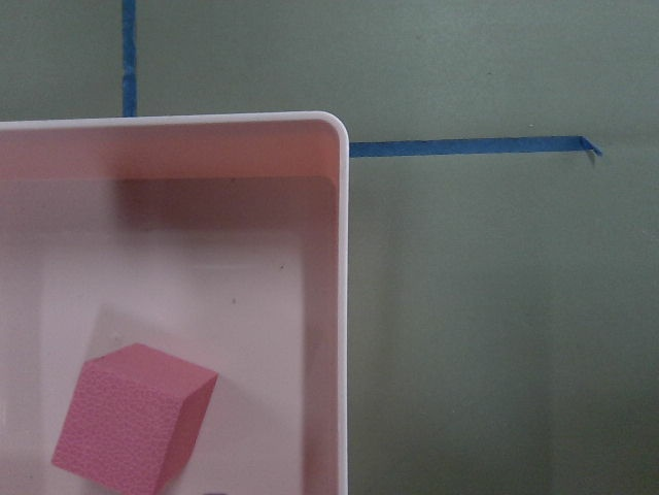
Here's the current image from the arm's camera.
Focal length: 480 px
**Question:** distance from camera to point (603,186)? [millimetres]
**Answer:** roughly 312mm

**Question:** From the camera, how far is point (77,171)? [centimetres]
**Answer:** roughly 31.7cm

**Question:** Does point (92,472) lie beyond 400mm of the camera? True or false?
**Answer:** false

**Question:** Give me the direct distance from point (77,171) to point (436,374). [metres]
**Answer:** roughly 0.274m

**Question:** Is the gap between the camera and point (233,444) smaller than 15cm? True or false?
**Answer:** false

